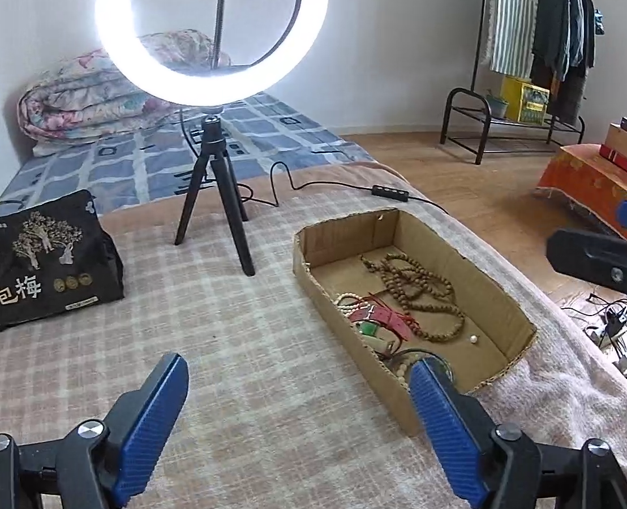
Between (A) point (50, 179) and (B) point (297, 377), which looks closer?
(B) point (297, 377)

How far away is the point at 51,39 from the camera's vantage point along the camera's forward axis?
964 mm

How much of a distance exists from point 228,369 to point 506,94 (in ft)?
7.59

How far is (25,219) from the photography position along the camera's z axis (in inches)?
11.55

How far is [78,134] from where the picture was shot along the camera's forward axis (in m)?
0.91

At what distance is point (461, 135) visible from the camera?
213.9 centimetres

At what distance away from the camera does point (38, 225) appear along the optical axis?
0.30 m

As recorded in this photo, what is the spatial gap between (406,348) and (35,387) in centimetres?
41.5

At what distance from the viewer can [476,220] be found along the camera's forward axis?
1266 mm

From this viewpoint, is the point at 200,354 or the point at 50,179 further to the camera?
the point at 50,179

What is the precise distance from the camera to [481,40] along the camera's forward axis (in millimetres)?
1527

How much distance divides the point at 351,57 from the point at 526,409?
1.88m

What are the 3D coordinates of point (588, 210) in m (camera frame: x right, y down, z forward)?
(1.307, -0.223, 1.262)

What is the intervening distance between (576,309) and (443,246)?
85.4 centimetres

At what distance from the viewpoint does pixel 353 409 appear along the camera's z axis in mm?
301

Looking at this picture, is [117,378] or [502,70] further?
[502,70]

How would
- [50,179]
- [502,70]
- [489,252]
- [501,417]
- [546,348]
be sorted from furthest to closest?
[502,70] → [50,179] → [489,252] → [546,348] → [501,417]

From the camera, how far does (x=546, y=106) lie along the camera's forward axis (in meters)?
1.86

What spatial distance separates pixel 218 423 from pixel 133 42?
37.0 cm

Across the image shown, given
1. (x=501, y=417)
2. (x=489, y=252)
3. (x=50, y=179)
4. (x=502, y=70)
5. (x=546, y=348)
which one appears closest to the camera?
(x=501, y=417)

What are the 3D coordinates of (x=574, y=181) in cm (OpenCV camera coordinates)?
(124.9, -36.0, 130.0)

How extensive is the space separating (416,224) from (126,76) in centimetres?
39.0

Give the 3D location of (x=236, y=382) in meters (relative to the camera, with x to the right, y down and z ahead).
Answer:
(-0.074, 0.124, 0.317)
